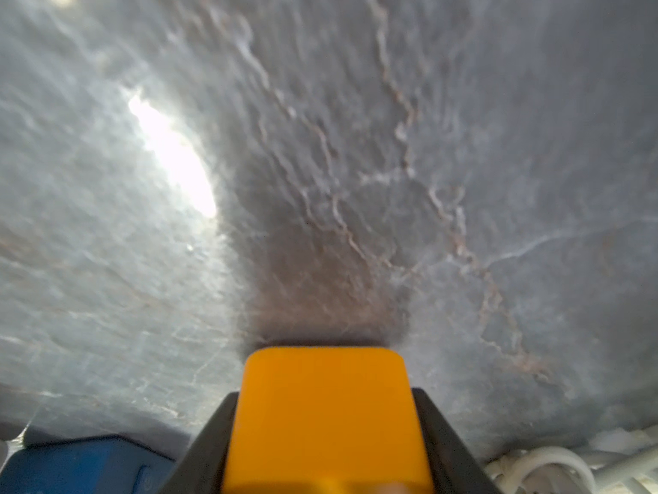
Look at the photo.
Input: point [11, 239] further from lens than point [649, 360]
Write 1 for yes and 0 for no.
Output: 0
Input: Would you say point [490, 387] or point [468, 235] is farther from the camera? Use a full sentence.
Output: Checking point [490, 387] against point [468, 235], the farther from the camera turns out to be point [490, 387].
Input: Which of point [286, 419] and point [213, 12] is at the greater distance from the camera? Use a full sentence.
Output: Of point [286, 419] and point [213, 12], the one farther from the camera is point [286, 419].
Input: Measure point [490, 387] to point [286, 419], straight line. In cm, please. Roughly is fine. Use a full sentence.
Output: Taking depth into account, point [490, 387] and point [286, 419] are 9 centimeters apart.
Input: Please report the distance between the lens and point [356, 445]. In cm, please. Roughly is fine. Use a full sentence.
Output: In this image, the depth of point [356, 445] is roughly 7 centimeters.
